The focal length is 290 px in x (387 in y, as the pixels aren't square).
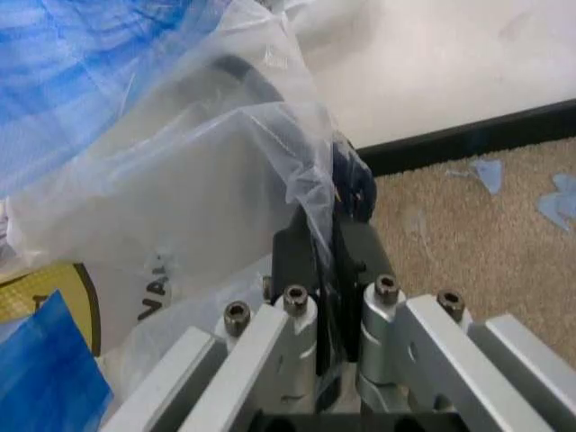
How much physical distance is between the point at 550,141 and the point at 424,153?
0.189m

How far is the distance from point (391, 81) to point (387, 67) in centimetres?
1.9

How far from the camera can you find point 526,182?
427mm

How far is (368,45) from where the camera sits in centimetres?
37.2

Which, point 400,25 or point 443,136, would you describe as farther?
point 443,136

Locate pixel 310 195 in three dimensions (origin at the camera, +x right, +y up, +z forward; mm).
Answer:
(9, 7, 119)

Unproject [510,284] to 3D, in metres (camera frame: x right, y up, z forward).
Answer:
(0.288, -0.063, 0.371)

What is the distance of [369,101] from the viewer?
0.425 m

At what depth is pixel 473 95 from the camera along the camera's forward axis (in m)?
0.425

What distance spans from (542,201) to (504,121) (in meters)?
0.104

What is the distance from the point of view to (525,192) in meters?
0.421

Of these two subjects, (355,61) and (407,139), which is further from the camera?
(407,139)

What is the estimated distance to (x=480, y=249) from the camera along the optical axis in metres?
0.399

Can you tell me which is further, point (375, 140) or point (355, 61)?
point (375, 140)

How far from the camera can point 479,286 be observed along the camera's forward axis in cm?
37.9

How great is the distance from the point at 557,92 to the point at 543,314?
9.98 inches

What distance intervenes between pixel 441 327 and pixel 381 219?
0.402 m

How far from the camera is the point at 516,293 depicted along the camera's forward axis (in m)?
0.365

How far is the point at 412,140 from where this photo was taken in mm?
463

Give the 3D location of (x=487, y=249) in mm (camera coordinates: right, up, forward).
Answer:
(275, -31, 397)

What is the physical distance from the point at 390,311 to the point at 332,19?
0.304 metres
